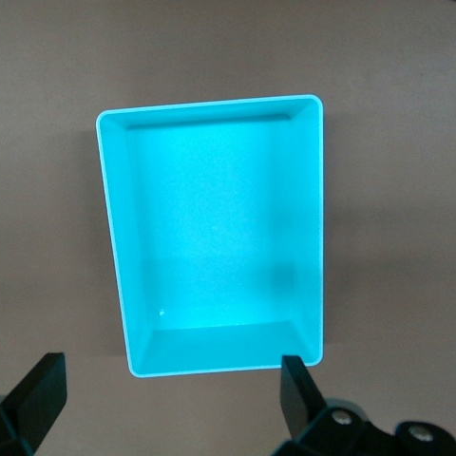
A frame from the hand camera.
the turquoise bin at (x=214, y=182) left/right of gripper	Right.
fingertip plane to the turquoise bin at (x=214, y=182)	28.8 cm.
